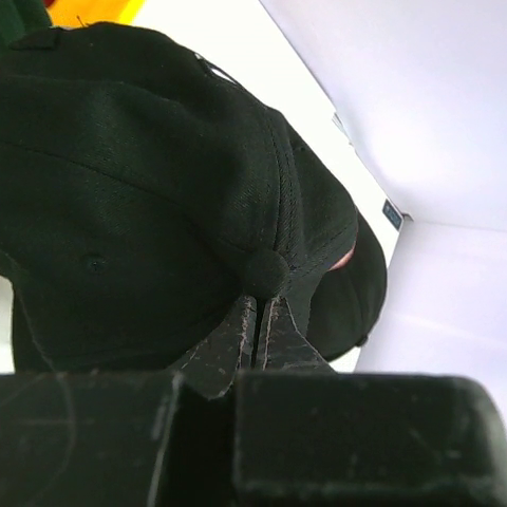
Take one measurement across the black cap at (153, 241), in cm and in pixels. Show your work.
Physical size ≈ 13.3 cm
Opposite edges: (148, 29), (157, 365)
Size in pixels = √((157 − 148)² + (365 − 29)²) = 336 px
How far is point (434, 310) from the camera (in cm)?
92.6
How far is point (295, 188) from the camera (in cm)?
15.3
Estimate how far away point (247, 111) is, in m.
0.158
